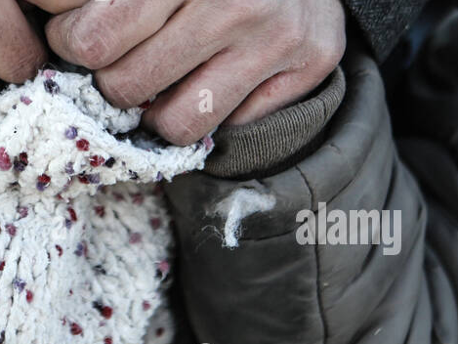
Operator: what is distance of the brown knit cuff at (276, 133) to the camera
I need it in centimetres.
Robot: 46.5cm.
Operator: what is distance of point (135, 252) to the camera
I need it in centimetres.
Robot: 48.6cm.
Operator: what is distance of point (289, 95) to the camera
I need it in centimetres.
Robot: 47.1cm.
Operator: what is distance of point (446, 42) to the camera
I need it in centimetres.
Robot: 57.9cm.
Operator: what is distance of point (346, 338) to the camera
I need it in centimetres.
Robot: 49.2cm.
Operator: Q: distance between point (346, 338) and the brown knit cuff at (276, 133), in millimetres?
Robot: approx 81mm
